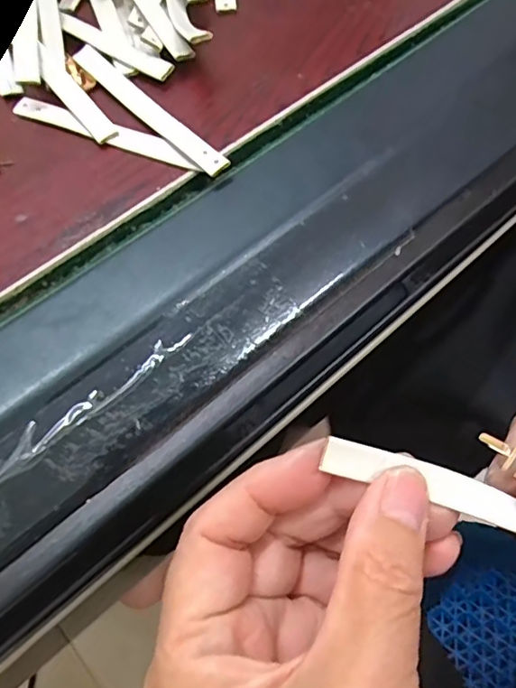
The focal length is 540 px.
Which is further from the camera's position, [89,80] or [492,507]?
[89,80]

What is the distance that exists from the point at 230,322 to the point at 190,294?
18 millimetres

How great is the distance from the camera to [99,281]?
19.7 centimetres

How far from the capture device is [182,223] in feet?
0.681

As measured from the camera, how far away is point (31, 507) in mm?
168

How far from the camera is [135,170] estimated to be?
0.713 feet

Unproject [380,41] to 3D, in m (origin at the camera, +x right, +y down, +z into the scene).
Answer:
(0.056, -0.139, 0.248)

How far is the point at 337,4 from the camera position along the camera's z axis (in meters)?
0.262

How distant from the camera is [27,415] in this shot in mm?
176

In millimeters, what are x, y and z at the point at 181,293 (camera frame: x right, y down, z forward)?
(-28, -18, 195)

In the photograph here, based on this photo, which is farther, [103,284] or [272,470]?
[103,284]

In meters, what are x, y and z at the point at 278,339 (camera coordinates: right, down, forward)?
(0.007, -0.001, 0.197)

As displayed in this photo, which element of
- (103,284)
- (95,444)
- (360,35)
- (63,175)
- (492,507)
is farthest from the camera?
(360,35)

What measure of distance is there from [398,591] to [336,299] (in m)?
0.108

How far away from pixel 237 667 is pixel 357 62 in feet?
0.788

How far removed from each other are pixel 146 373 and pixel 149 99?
0.124m

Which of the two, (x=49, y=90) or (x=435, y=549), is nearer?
(x=435, y=549)

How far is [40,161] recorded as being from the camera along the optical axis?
22.1cm

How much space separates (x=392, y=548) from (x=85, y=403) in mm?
106

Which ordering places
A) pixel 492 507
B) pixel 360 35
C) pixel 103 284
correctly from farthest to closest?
pixel 360 35
pixel 103 284
pixel 492 507

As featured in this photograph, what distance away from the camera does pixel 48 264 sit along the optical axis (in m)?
0.200

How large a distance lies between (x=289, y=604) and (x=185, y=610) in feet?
0.120

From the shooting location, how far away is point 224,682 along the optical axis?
5.19 inches
